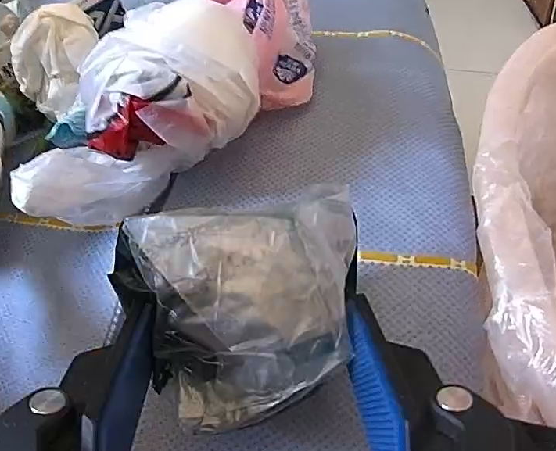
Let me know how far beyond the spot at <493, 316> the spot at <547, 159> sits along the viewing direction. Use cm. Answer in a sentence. I'd say 9.3 cm.
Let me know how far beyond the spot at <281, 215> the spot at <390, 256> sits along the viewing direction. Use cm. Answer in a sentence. I'd say 6.2 cm.
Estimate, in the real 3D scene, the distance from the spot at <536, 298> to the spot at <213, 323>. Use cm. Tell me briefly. 8.0 cm
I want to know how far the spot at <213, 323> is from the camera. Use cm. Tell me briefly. About 10.9 cm from the camera.
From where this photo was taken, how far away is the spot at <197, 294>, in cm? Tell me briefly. Somewhere near 10.9 cm.
